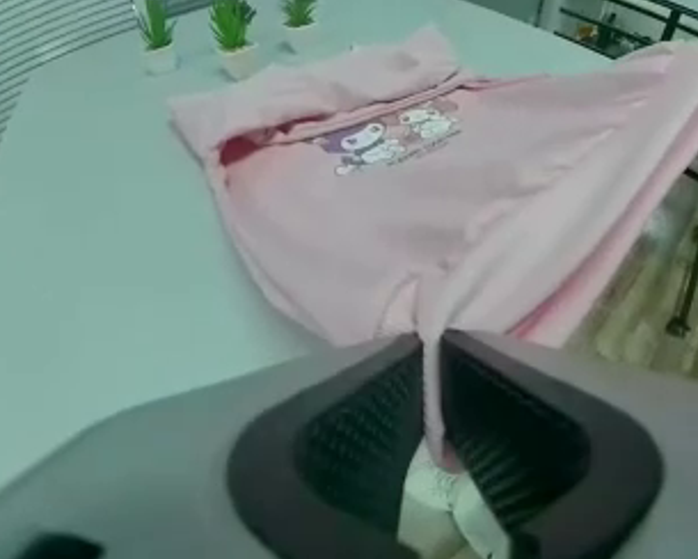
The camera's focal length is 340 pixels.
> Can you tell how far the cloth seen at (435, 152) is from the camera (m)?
0.327 m.
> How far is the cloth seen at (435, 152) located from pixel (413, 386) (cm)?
27.9 cm.
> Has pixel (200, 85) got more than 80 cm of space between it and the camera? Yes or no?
No.
